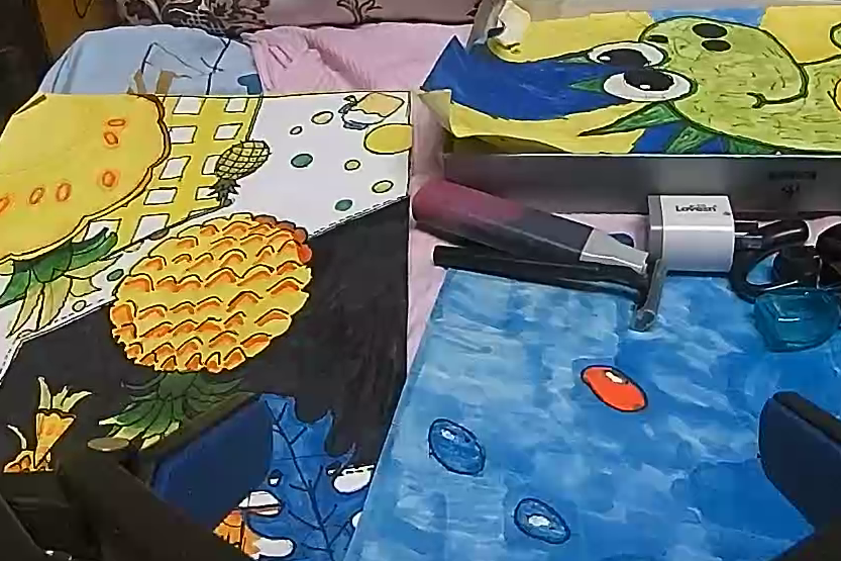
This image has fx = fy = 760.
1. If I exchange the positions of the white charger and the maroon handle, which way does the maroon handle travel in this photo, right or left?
Right.
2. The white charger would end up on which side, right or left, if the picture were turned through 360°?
Right.
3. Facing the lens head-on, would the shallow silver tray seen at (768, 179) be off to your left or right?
Left.
